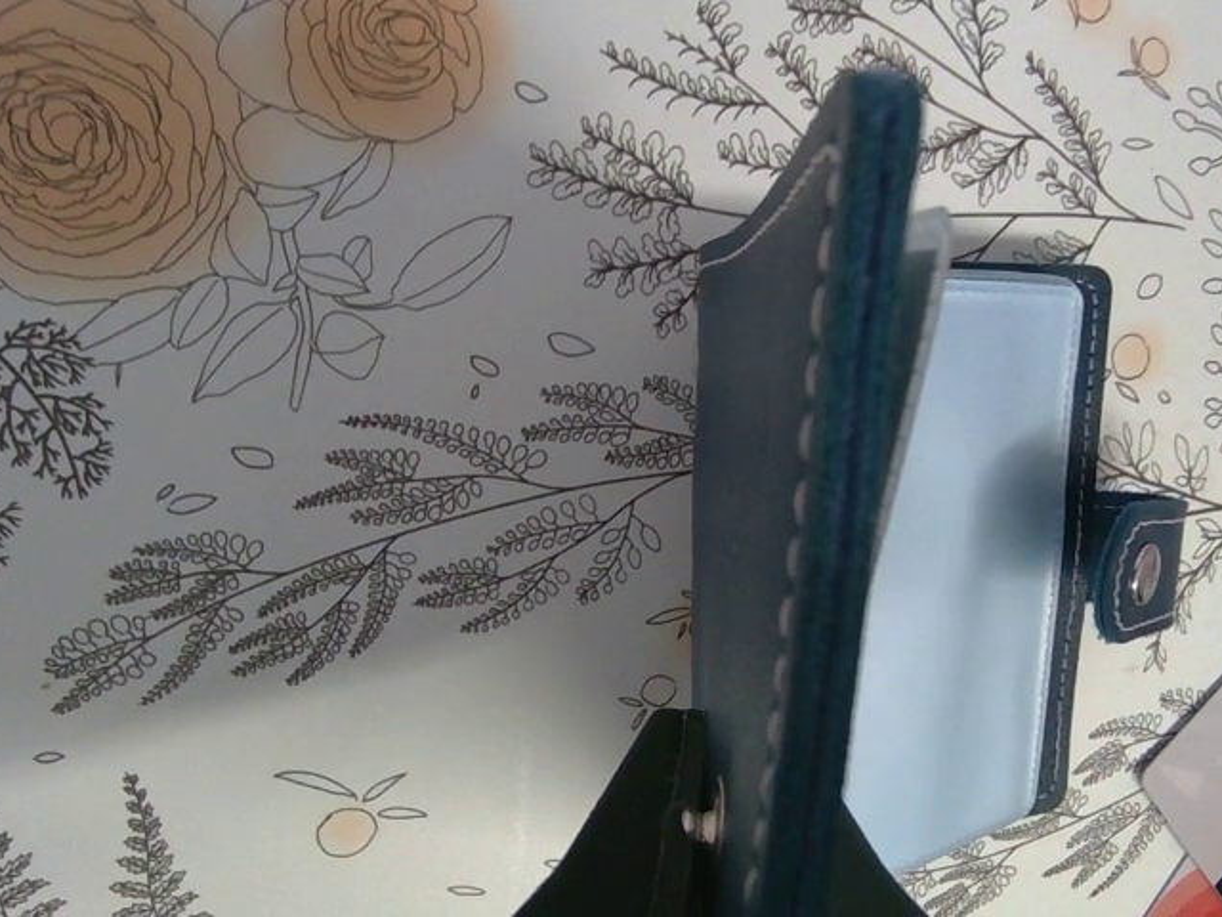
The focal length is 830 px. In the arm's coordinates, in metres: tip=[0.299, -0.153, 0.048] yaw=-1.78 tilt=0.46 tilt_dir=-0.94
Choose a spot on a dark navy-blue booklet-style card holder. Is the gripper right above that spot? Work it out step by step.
Dark navy-blue booklet-style card holder: pixel (915, 543)
Spot straight below the gripper: (643, 643)
Error right in the picture ~ 0.038 m
Error up in the picture ~ 0.017 m
Picture right, in the arm's axes = (cos(yaw), sin(yaw)) = (cos(-1.78), sin(-1.78)) = (-0.208, -0.978)
Picture up, in the arm's axes = (-sin(yaw), cos(yaw)) = (0.978, -0.208)
Move = error right * picture right + error up * picture up = 0.038 * (-0.208, -0.978) + 0.017 * (0.978, -0.208) = (0.009, -0.041) m
New position = tip + move = (0.299, -0.153) + (0.009, -0.041) = (0.308, -0.194) m
Distance to move = sqrt(0.009**2 + (-0.041)**2) = 0.042 m
Lined up (within 0.02 m)? 0.042 >= 0.02, so no
